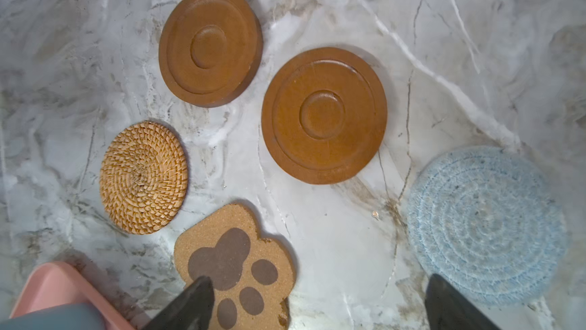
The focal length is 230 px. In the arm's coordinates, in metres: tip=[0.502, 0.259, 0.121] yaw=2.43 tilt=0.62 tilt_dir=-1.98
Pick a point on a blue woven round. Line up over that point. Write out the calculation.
Blue woven round: pixel (487, 226)
Where the gripper would land: (344, 238)
Offset right in the picture ≈ 0.105 m
Offset up in the picture ≈ 0.015 m
Picture right, in the arm's axes = (cos(yaw), sin(yaw)) = (cos(2.43), sin(2.43)) = (-0.757, 0.653)
Picture up, in the arm's axes = (-sin(yaw), cos(yaw)) = (-0.653, -0.757)
Move = offset right × picture right + offset up × picture up = 0.105 × (-0.757, 0.653) + 0.015 × (-0.653, -0.757) = (-0.089, 0.057) m
Goal = tip + move = (0.502, 0.259) + (-0.089, 0.057) = (0.413, 0.316) m
Length of the move = √((-0.089)² + 0.057²) = 0.106 m
Lined up to begin with (within 0.02 m)? 0.106 ≥ 0.02, so no
